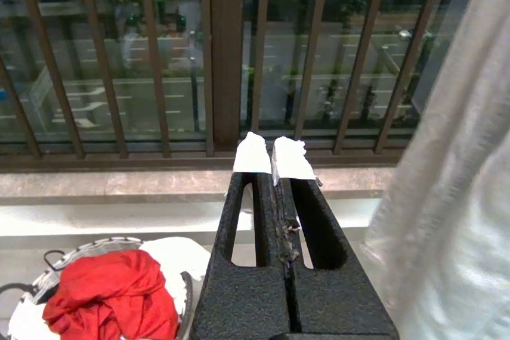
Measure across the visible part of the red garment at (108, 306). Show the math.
Physical size ~ 22.0 cm
Endpoints: (52, 331), (164, 283)
Size in the image = sqrt((164 - 52)**2 + (331 - 283)**2) = 122 px
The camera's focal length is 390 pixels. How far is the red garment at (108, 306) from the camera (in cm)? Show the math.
Distance = focal length * physical size / size in the image = 390 * 22.0 / 122 = 70.3 cm
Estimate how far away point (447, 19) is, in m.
0.892
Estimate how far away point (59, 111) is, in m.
1.047
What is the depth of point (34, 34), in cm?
88.9
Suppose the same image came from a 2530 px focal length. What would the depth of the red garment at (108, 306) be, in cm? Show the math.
Distance = focal length * physical size / size in the image = 2530 * 22.0 / 122 = 456.2 cm
